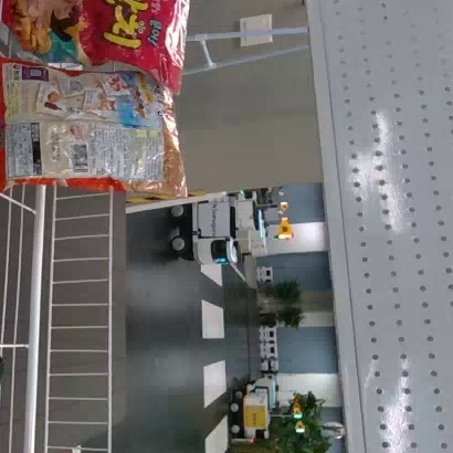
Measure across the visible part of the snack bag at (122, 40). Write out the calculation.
True size: about 19.5 cm
Opposite edges: (19, 40), (185, 40)
Size in pixels = 185 - 19 = 166 px
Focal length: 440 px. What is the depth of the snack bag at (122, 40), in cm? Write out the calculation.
Depth = focal length * true size / size in pixels = 440 * 19.5 / 166 = 51.7 cm
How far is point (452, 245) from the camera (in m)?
0.42
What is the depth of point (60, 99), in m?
0.48
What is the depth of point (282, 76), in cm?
157.2
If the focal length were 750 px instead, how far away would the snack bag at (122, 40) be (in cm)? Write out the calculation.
Depth = focal length * true size / size in pixels = 750 * 19.5 / 166 = 88.1 cm
